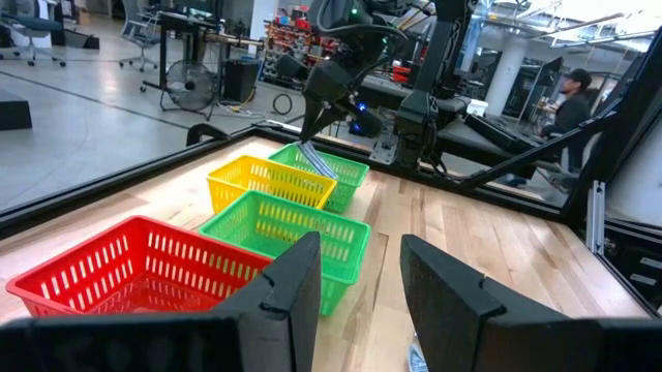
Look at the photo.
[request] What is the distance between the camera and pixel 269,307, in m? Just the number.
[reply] 0.061
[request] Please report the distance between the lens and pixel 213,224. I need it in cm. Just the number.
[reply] 37.8
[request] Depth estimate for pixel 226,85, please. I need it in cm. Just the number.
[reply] 391.7
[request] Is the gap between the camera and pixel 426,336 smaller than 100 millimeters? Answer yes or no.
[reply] Yes
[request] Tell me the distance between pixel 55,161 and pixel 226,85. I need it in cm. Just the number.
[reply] 205.7
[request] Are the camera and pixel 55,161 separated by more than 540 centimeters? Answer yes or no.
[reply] No
